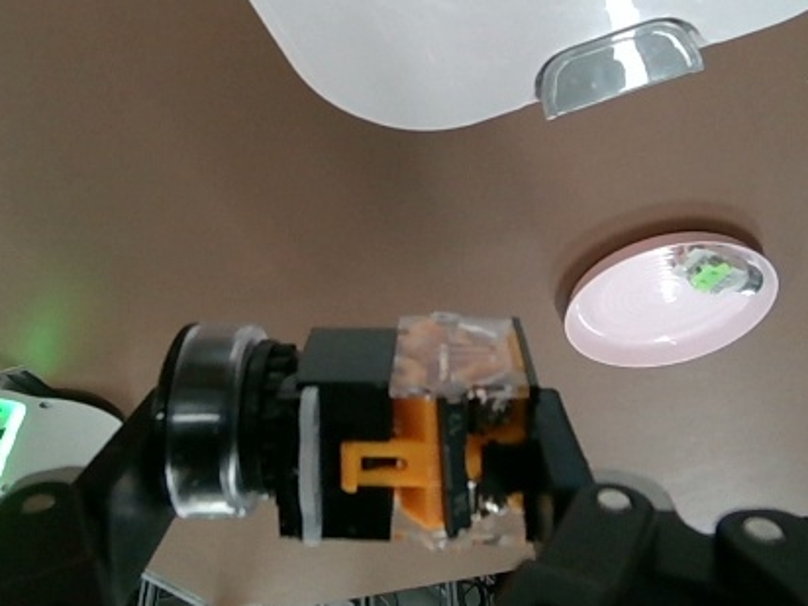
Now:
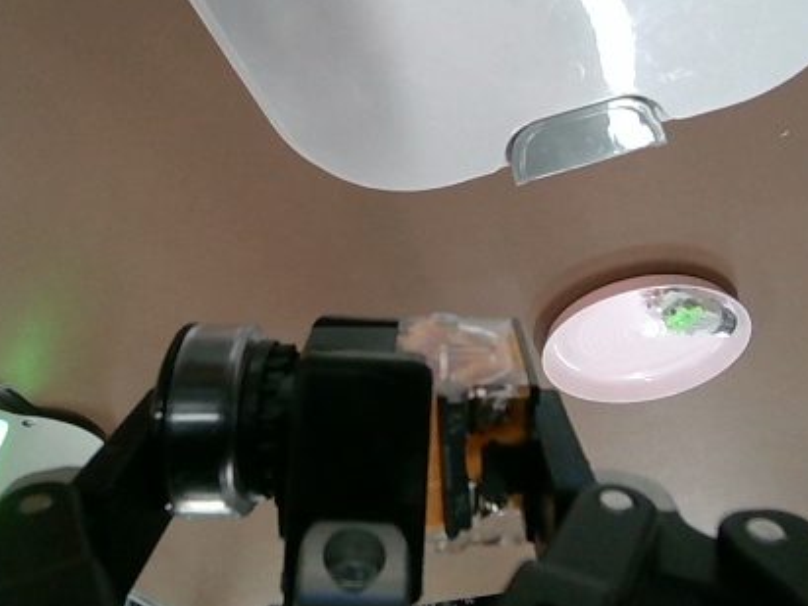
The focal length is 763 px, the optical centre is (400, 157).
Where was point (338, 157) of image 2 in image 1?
[360, 95]
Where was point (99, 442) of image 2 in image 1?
[114, 425]
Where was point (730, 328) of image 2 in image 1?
[756, 286]
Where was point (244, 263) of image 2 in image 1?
[259, 232]
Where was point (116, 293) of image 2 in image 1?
[130, 267]
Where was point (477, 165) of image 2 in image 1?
[505, 100]
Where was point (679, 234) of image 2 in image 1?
[703, 188]
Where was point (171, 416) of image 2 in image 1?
on the gripper
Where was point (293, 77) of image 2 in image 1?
[312, 7]
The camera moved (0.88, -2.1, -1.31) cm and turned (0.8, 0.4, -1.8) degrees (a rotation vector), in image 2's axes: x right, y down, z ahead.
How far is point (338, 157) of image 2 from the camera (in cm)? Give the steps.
Same point in image 1: (360, 95)
Lens distortion: small
With the camera's turn undone = (360, 95) rotated by (-0.8, -0.4, 1.8) degrees = (357, 104)
Disparity in y = 104 - 157 = -53 px
Pixels from centre = 104 - 157 = -53 px
Depth = (focal length * move down - pixels from centre * move ahead) / disparity = (763 * (-2.1) - (-53) * (-1.31)) / (-53) = (-1602.3 - 69.43) / (-53) = -1671.73 / (-53) = 31.5 cm
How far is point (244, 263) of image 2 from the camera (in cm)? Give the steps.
Same point in image 1: (259, 232)
Lens distortion: small
With the camera's turn undone = (259, 232) rotated by (-0.8, -0.4, 1.8) degrees = (251, 238)
Disparity in y = 238 - 263 = -25 px
Pixels from centre = 238 - 157 = 81 px
Depth = (focal length * move down - pixels from centre * move ahead) / disparity = (763 * (-2.1) - 81 * (-1.31)) / (-25) = (-1602.3 - (-106.11)) / (-25) = -1496.19 / (-25) = 59.8 cm
